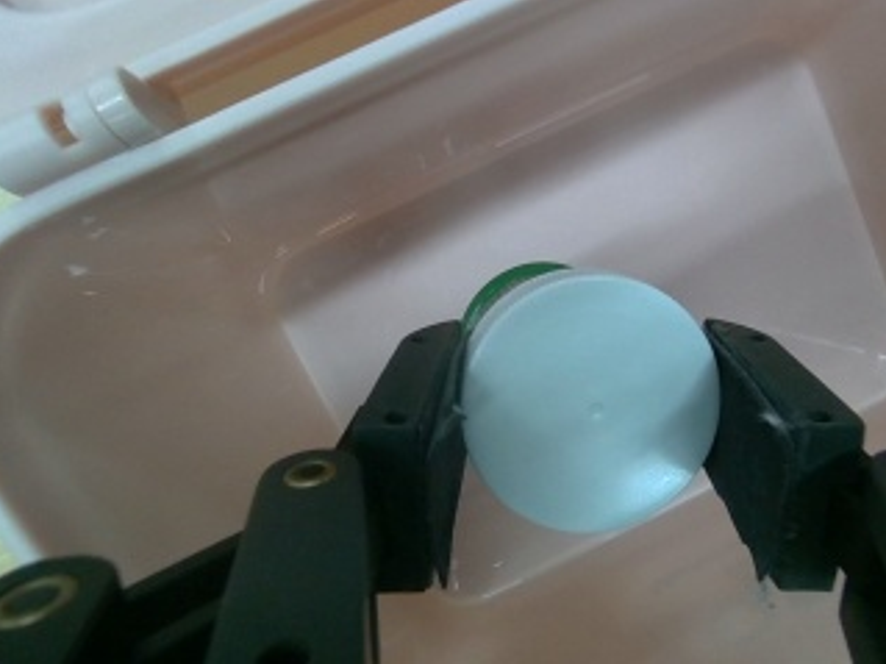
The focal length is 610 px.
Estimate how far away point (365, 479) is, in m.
0.07
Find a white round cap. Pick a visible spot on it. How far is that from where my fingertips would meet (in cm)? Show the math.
Where the fingertips would meet: at (576, 370), depth ≈ 11.4 cm
White round cap: at (592, 393), depth ≈ 9.0 cm
Forward = object depth − fingertip depth = 9.0 − 11.4 = -2.4 cm
Right of the fingertips ≈ 0.0 cm
Down from the fingertips ≈ 0.2 cm
Total distance = √(forward² + right² + down²) = √((-2.4)² + 0.0² + 0.2²) = 2.4 cm
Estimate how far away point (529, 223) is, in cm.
20.6
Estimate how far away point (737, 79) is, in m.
0.20
